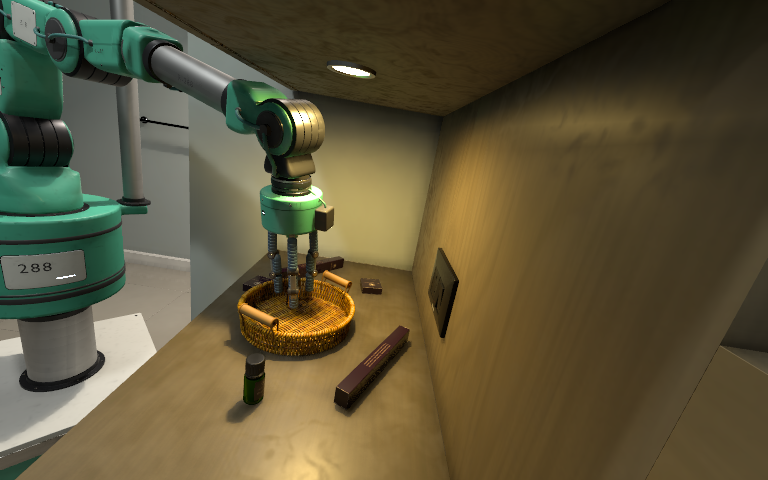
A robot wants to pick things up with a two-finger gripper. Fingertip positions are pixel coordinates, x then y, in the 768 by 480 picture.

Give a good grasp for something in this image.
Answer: [[363, 356], [393, 371]]

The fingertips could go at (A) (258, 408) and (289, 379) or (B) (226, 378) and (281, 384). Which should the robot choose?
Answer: B

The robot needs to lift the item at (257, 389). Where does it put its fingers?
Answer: [[234, 382], [273, 378]]

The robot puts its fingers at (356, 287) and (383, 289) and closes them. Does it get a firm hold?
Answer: Yes

